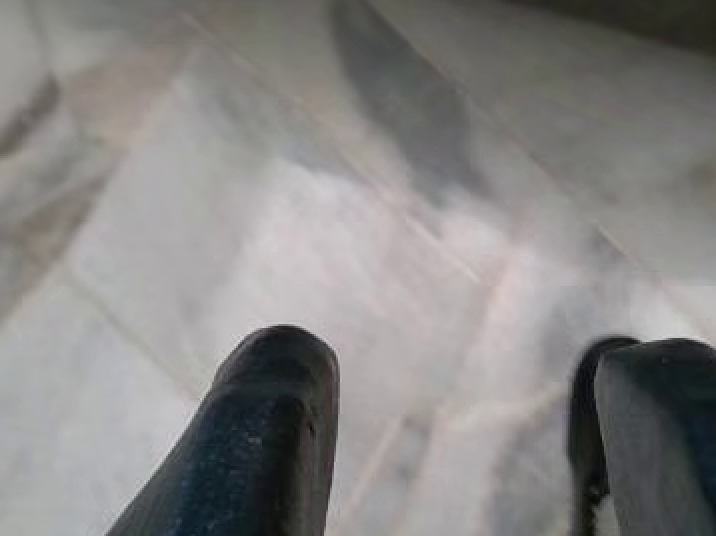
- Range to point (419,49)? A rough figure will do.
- 69 centimeters
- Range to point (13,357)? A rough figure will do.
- 70 centimeters
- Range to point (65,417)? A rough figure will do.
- 68 centimeters
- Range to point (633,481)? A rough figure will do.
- 9 centimeters
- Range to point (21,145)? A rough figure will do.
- 74 centimeters
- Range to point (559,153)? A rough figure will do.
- 66 centimeters
